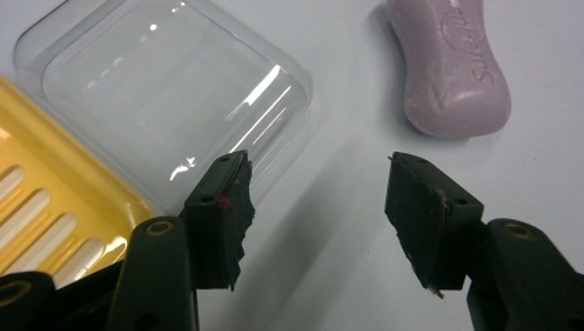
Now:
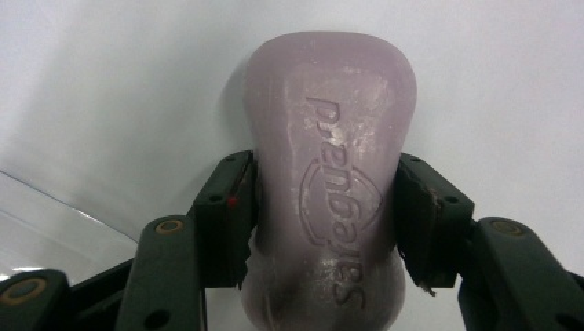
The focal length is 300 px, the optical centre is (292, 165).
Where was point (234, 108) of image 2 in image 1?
[368, 21]
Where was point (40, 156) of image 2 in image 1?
[250, 27]
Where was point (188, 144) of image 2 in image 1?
[338, 34]
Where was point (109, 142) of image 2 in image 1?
[292, 26]
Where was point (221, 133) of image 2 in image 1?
[359, 32]
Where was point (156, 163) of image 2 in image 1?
[317, 41]
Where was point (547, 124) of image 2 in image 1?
[565, 60]
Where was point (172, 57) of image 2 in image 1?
out of view
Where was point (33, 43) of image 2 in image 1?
out of view
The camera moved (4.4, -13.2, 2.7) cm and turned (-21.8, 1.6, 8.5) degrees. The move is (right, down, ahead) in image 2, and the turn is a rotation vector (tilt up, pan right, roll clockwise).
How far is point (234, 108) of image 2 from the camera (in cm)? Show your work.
Match in image 1: (368, 21)
Lens distortion: small
With the camera's turn undone = (368, 21) rotated by (21.8, -1.6, -8.5) degrees = (344, -174)
Disparity in y = -174 - 108 = -282 px
Pixels from centre = -174 - 165 = -339 px
Depth = (focal length * move down - pixels from centre * move ahead) / disparity = (300 * (-13.2) - (-339) * 2.7) / (-282) = (-3960 - (-915.3)) / (-282) = -3044.7 / (-282) = 10.8 cm
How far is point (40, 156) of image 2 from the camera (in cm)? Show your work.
Match in image 1: (250, 27)
Lens distortion: small
With the camera's turn undone = (250, 27) rotated by (21.8, -1.6, -8.5) degrees = (190, -140)
Disparity in y = -140 - 156 = -296 px
Pixels from centre = -140 - 165 = -305 px
Depth = (focal length * move down - pixels from centre * move ahead) / disparity = (300 * (-13.2) - (-305) * 2.7) / (-296) = (-3960 - (-823.5)) / (-296) = -3136.5 / (-296) = 10.6 cm
